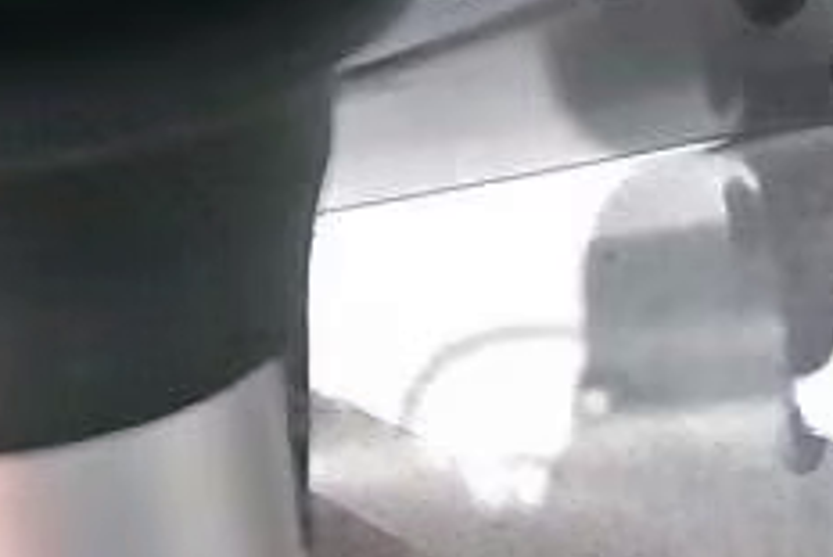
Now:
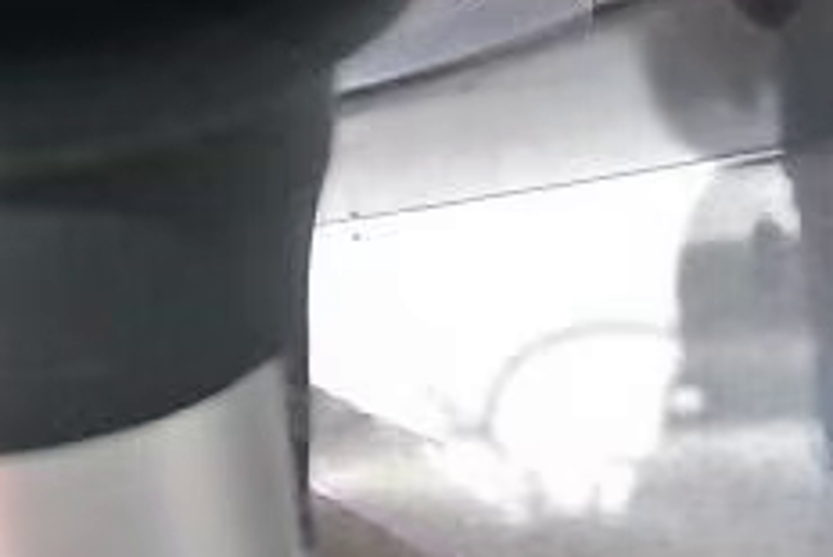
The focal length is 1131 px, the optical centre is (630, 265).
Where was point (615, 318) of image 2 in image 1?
[570, 307]
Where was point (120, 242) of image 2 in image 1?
on the gripper
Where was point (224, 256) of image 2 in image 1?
on the gripper
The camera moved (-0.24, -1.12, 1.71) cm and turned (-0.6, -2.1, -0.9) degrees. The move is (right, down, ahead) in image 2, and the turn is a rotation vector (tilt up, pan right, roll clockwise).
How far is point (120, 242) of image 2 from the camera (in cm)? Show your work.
Match in image 1: it moves with the camera, so can't triangulate
Estimated depth: about 5.9 cm
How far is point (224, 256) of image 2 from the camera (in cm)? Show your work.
Match in image 1: it moves with the camera, so can't triangulate
Estimated depth: about 6.4 cm
